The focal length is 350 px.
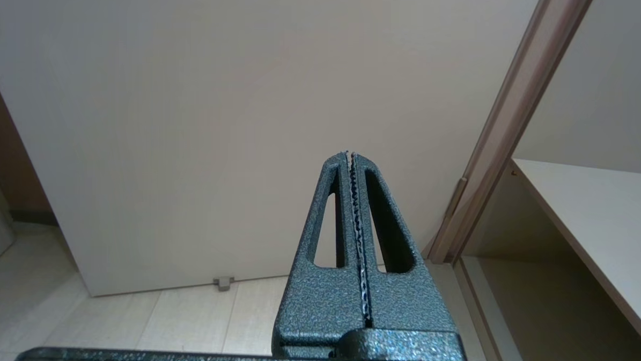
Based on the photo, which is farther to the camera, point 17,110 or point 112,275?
point 112,275

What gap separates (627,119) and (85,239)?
113.4cm

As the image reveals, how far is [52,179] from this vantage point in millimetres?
615

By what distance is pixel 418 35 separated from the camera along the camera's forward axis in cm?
60.0

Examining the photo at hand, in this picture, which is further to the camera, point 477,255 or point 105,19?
point 477,255

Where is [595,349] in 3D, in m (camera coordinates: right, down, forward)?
(0.630, 0.387, 0.787)

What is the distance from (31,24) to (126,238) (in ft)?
1.407

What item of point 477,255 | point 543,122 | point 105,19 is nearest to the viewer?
point 105,19

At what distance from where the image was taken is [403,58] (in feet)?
2.040

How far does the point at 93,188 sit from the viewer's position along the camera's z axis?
645 millimetres

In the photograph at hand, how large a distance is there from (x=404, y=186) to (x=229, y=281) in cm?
50.0

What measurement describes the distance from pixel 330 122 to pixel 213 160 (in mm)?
239

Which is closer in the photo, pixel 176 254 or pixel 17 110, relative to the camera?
pixel 17 110

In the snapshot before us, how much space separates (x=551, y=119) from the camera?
706 mm

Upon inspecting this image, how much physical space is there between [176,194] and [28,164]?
57.7cm

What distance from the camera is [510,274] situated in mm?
955

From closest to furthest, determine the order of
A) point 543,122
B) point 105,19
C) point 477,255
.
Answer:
point 105,19, point 543,122, point 477,255

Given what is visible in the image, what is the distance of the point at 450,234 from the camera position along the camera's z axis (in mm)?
953

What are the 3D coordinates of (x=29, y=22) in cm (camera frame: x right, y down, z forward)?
(-41.2, -22.2, 47.4)

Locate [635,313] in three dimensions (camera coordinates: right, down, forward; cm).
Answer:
(40.5, 17.1, 44.3)

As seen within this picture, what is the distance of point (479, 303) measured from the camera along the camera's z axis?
2.902 feet

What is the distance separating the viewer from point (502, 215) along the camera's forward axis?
35.32 inches

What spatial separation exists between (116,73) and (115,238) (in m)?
0.366
